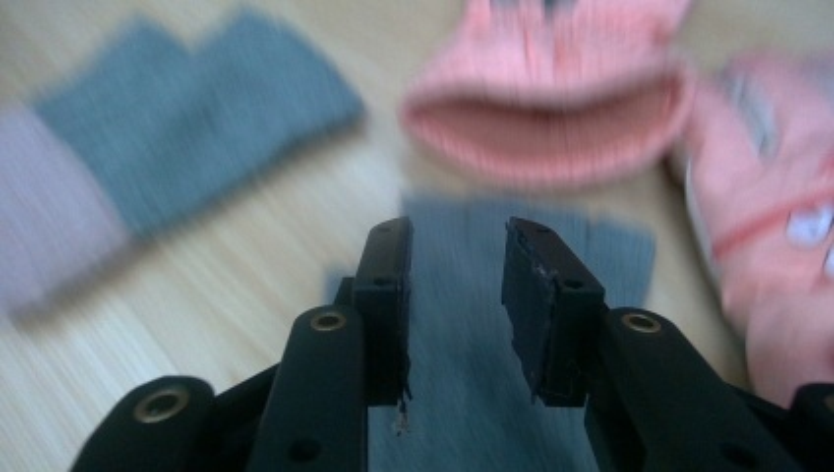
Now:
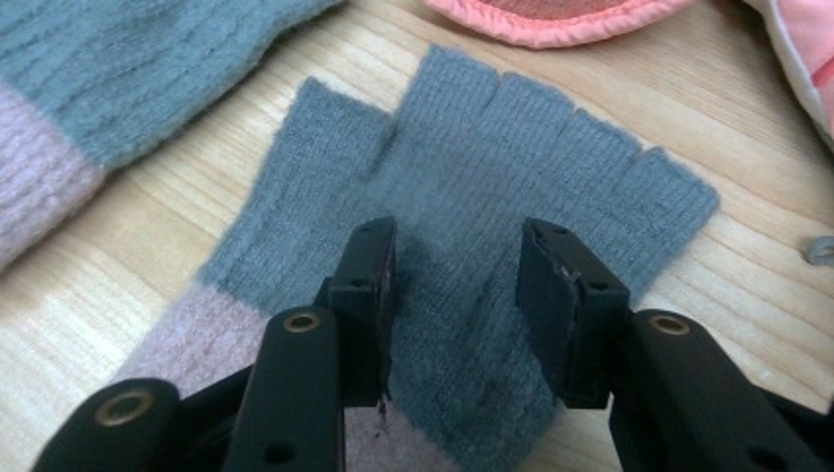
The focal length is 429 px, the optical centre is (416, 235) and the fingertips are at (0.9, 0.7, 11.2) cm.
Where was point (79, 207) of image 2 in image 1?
[112, 259]
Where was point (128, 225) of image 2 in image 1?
[149, 284]
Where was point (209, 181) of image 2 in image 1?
[220, 258]
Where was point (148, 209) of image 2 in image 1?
[168, 273]
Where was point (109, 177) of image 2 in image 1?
[138, 241]
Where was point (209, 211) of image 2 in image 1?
[217, 285]
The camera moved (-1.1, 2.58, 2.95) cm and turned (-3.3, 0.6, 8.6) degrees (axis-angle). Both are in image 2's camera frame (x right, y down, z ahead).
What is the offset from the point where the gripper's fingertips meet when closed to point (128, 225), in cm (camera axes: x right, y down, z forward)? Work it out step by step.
In image 1: (149, 284)
Lens distortion: small
With the camera's turn undone = (149, 284) rotated by (3.3, -0.6, -8.6) degrees = (153, 299)
Shift in y = 299 - 225 = 74 px
Pixels from centre = 299 - 235 = 64 px
Depth = (focal length * move down - pixels from centre * move ahead) / shift = (429 * 2.58 - 64 * 2.95) / 74 = (1106.82 - 188.8) / 74 = 918.02 / 74 = 12.4 cm
Right of the camera = (x - centre x) * depth / focal length = (128 - 416) * 12.4 / 429 = -8.3 cm
Down from the camera = (y - centre y) * depth / focal length = (225 - 235) * 12.4 / 429 = -0.3 cm
From the fingertips = (right, down, depth) - fingertips = (-8.3, -0.3, 12.4) - (0.9, 0.7, 11.2) = (-9.2, -1.0, 1.2) cm
Between the fingers? no
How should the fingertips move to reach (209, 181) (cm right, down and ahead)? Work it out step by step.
In image 1: (220, 258)
Lens distortion: small
With the camera's turn undone = (220, 258) rotated by (3.3, -0.6, -8.6) degrees = (219, 263)
Shift in y = 263 - 181 = 82 px
Pixels from centre = 263 - 235 = 28 px
Depth = (focal length * move down - pixels from centre * move ahead) / shift = (429 * 2.58 - 28 * 2.95) / 82 = (1106.82 - 82.6) / 82 = 1024.22 / 82 = 12.5 cm
Right of the camera = (x - centre x) * depth / focal length = (209 - 416) * 12.5 / 429 = -6.0 cm
Down from the camera = (y - centre y) * depth / focal length = (181 - 235) * 12.5 / 429 = -1.6 cm
From the fingertips = (right, down, depth) - fingertips = (-6.0, -1.6, 12.5) - (0.9, 0.7, 11.2) = (-6.9, -2.3, 1.3) cm
Between the fingers? no
